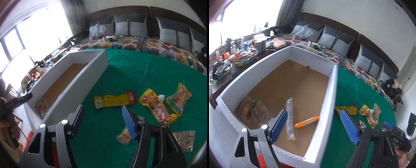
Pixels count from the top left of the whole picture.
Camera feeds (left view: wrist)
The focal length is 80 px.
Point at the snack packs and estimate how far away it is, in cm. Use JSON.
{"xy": [114, 100], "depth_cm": 28.2}
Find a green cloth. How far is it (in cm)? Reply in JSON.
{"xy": [148, 72], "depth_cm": 35.1}
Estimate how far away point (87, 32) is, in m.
1.52
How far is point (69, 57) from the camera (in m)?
0.55
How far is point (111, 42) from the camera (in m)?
0.94
